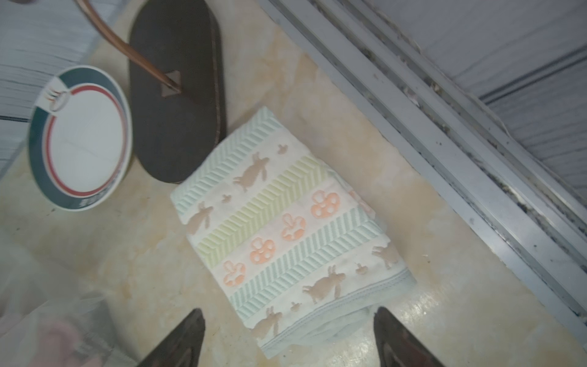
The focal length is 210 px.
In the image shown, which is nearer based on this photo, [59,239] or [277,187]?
[277,187]

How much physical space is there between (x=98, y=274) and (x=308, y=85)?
0.354 m

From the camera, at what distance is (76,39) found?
275 millimetres

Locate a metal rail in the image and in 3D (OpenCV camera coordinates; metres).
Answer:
(445, 142), at (0.151, -0.044, 0.199)

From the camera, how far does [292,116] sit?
225 millimetres

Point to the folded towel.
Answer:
(286, 228)

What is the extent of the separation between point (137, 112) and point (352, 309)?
30.8 centimetres

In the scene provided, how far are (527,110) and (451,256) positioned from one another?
13.3 centimetres

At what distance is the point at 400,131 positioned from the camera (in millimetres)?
206

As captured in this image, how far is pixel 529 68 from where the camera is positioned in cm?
15.9

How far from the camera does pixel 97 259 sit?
27.8 centimetres

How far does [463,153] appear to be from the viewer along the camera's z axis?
19.6cm

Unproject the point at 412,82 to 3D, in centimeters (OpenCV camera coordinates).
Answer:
(12.4, -10.3, 20.9)

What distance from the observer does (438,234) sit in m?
0.195

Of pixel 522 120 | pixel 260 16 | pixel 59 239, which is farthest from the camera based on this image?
pixel 59 239

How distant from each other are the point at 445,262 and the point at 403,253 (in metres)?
0.038

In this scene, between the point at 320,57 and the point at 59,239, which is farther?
the point at 59,239

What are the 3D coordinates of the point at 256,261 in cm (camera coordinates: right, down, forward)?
(-3.3, 6.4, 20.3)

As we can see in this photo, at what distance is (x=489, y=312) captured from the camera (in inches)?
7.29
